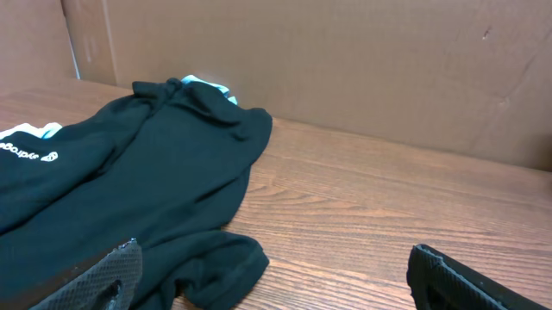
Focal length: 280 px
<question>What is the depth gap between the gripper fingertips and the small white logo @ (x=14, y=151), along the approach direction only, in cm? Format: JSON</question>
<answer>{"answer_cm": 24.2}</answer>
<question>Left or right of the claw is the small white logo @ (x=14, y=151)? Format: JSON</question>
<answer>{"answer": "left"}</answer>
